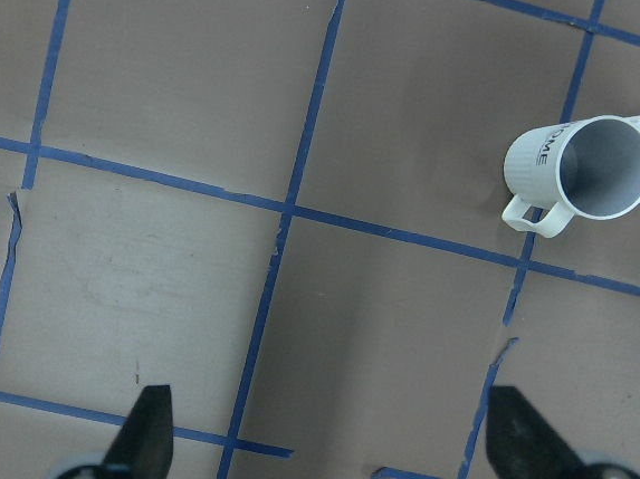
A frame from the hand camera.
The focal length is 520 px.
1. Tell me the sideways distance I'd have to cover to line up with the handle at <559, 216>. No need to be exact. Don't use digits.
two hundred ten millimetres right
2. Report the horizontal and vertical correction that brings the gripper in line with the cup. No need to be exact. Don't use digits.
two hundred sixty-eight millimetres right, sixty-four millimetres up
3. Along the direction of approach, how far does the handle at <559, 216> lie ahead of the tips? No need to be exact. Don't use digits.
two hundred sixty-three millimetres
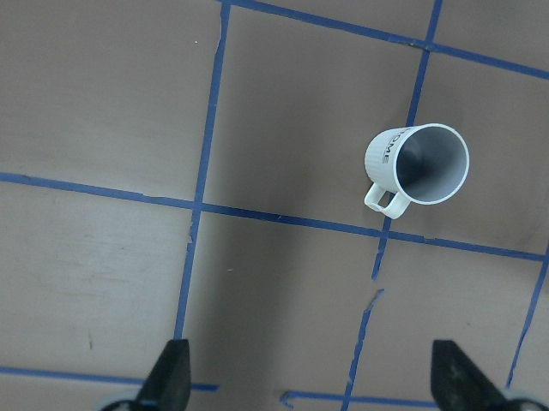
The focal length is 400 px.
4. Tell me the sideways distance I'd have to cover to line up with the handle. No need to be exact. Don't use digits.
one hundred seventeen millimetres right
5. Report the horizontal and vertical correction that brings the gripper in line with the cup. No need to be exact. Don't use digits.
one hundred sixty-six millimetres right, seventy-six millimetres up
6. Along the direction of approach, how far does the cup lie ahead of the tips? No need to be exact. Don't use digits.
three hundred fifty millimetres
